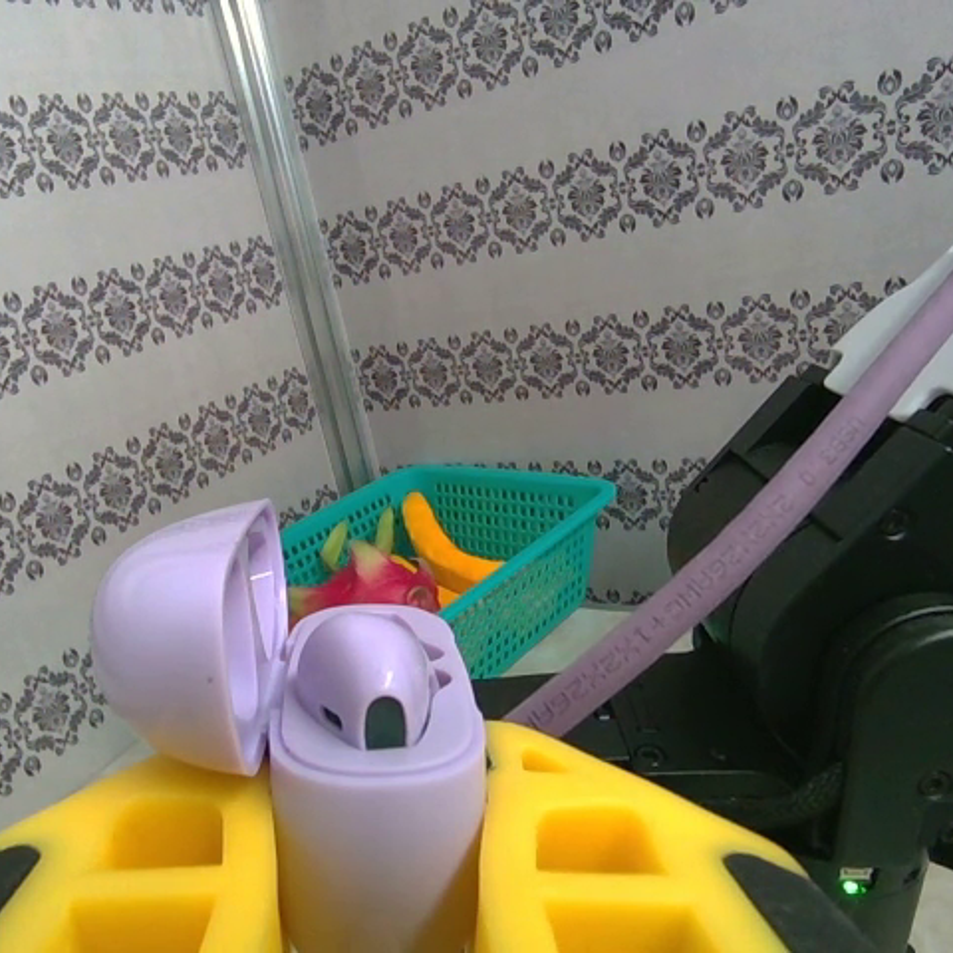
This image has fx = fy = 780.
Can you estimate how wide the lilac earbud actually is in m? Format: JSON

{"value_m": 0.013}

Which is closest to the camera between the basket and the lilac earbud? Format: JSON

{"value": "lilac earbud"}

